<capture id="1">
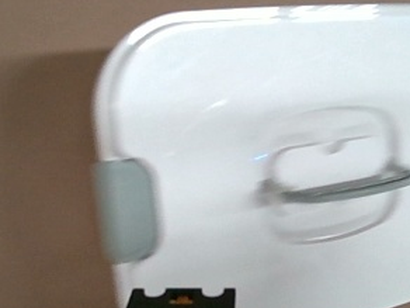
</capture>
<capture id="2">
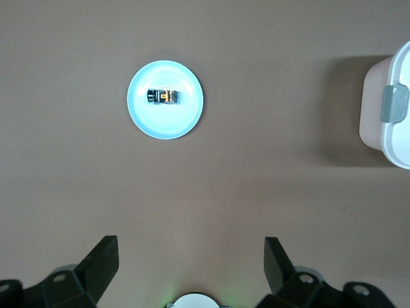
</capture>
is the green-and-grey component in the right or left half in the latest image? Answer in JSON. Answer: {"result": "right"}
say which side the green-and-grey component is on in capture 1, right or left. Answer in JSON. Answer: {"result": "left"}
